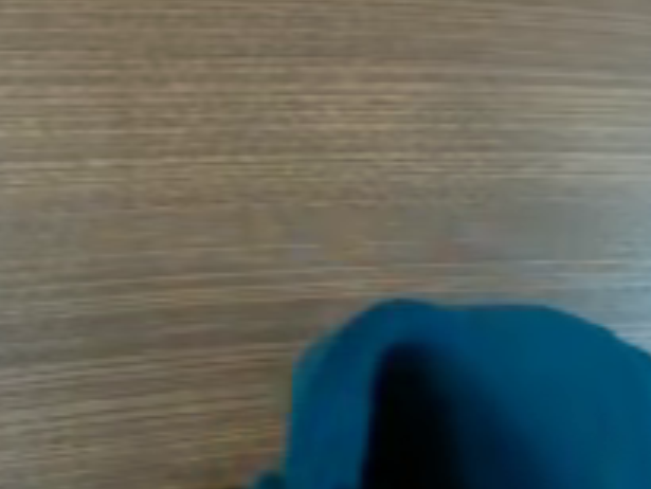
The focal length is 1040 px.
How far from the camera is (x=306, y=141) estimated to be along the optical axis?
36.6 cm

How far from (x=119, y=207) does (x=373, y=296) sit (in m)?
0.095

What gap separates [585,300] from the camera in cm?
39.3

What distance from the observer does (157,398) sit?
345 mm

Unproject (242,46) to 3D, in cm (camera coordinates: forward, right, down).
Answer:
(36.1, -2.9, -7.1)

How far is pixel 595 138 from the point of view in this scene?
1.308 ft

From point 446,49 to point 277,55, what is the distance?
0.214ft

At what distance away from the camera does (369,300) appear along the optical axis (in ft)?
1.210

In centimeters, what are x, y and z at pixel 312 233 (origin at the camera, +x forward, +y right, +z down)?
(36.4, -0.5, -0.4)

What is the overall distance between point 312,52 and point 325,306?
91mm

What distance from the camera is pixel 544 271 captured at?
389mm

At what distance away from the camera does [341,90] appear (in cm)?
37.1

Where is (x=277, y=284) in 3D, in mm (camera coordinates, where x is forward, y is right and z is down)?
(360, -17, 13)

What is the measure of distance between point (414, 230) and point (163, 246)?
9.1cm

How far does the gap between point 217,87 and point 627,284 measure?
0.567 ft

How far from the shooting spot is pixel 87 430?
13.32 inches

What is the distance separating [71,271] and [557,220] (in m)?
0.180

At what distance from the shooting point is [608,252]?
0.397 metres
